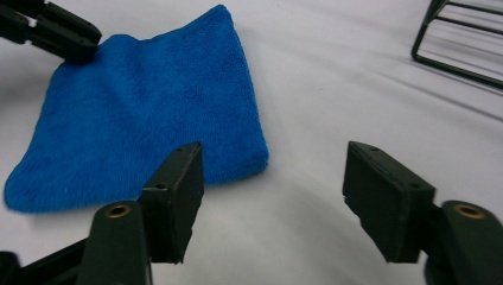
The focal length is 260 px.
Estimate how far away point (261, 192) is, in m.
0.15
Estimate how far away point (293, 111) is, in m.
0.18
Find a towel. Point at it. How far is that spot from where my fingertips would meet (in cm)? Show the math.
Where the fingertips would meet: pixel (271, 157), depth ~ 11.2 cm
Towel: pixel (161, 95), depth ~ 19.1 cm
Forward = object depth - fingertip depth = 19.1 - 11.2 = 7.9 cm
Right of the fingertips ~ -7.5 cm
Down from the fingertips ~ -4.1 cm
Distance = sqrt(forward**2 + right**2 + down**2) = sqrt(7.9**2 + (-7.5)**2 + (-4.1)**2) = 11.6 cm
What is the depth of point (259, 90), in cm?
19.1
